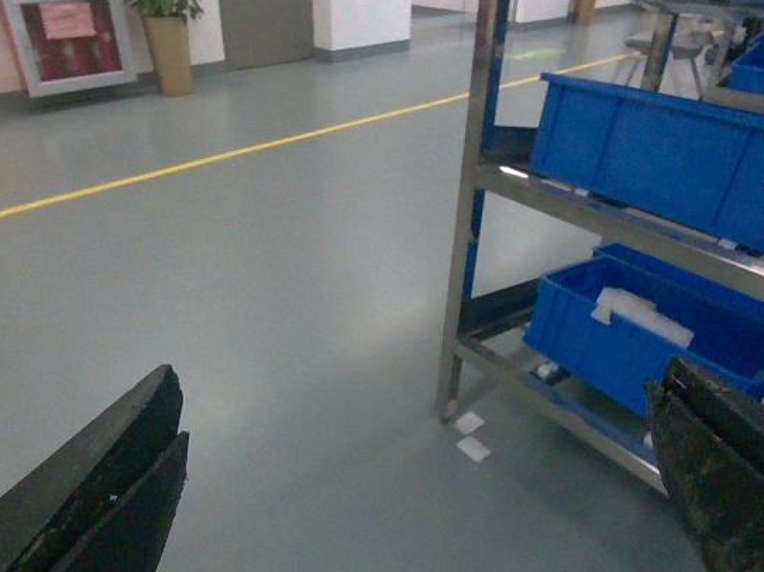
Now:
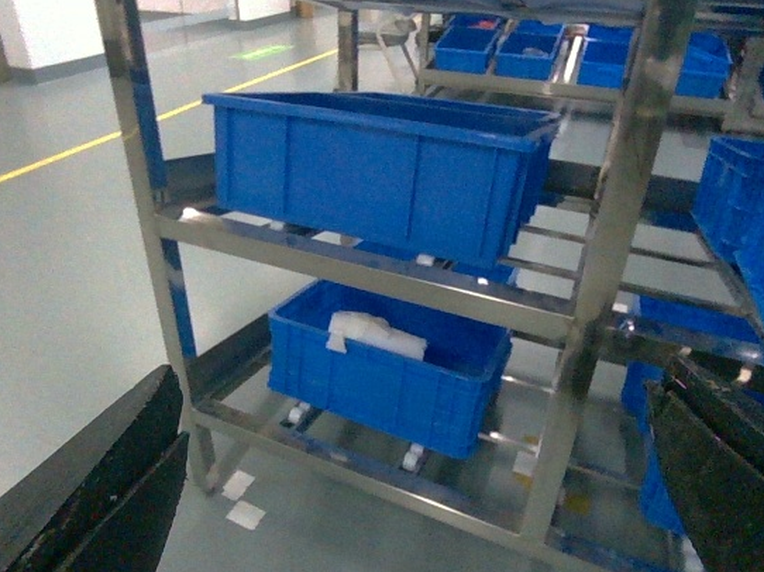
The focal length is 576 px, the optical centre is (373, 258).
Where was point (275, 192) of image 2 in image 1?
[589, 164]
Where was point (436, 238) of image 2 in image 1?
[744, 226]
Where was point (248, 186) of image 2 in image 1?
[564, 156]
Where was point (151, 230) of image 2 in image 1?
[469, 179]
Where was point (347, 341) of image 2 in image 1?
[613, 315]
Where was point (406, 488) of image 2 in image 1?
[644, 459]
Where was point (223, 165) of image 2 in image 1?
[544, 135]
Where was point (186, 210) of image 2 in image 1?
[503, 168]
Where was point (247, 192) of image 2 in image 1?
[561, 161]
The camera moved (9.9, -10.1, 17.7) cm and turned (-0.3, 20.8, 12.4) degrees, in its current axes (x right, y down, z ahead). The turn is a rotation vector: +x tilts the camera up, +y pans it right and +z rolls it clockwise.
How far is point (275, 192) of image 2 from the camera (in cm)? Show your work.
Match in image 1: (589, 164)
Lens distortion: small
Corrected for the turn = (589, 164) rotated by (0.3, -20.8, -12.4) degrees = (349, 147)
Parallax in x = 349 - 275 = 74 px
Pixels from centre = 349 - 373 = -24 px
Depth = (focal length * move right - pixels from centre * move ahead) / parallax = (576 * 9.9 - (-24) * 17.7) / 74 = (5702.4 - (-424.8)) / 74 = 6127.2 / 74 = 82.8 cm
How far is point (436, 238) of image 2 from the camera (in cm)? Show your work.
Match in image 1: (744, 226)
Lens distortion: small
Corrected for the turn = (744, 226) rotated by (0.3, -20.8, -12.4) degrees = (484, 180)
Parallax in y = 180 - 238 = -58 px
Pixels from centre = 180 - 258 = -78 px
Depth = (focal length * move down - pixels from centre * move ahead) / parallax = (576 * (-10.1) - (-78) * 17.7) / (-58) = (-5817.6 - (-1380.6)) / (-58) = -4437 / (-58) = 76.5 cm
